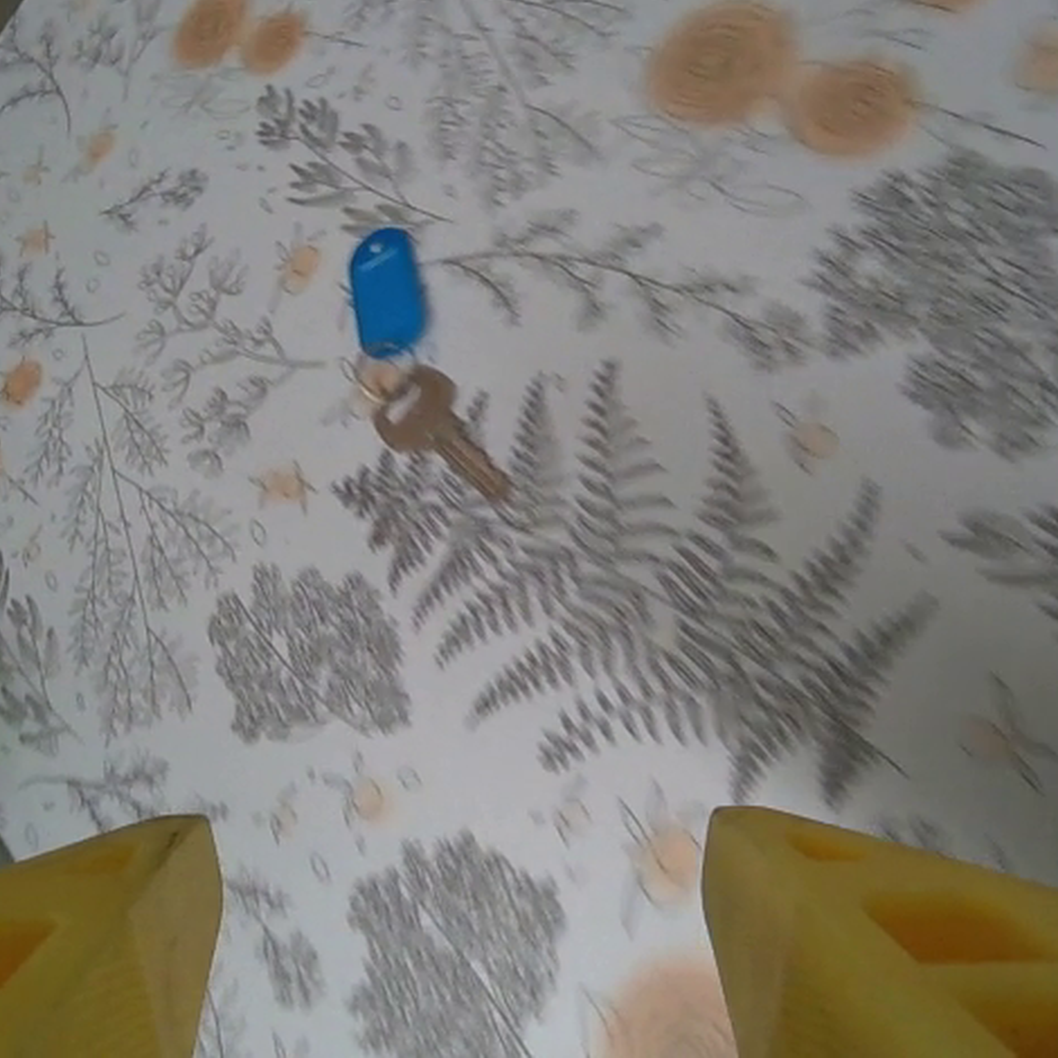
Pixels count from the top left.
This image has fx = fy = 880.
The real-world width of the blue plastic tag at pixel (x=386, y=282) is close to 2.3 cm.
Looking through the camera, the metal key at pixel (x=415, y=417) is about 25.7 cm away.
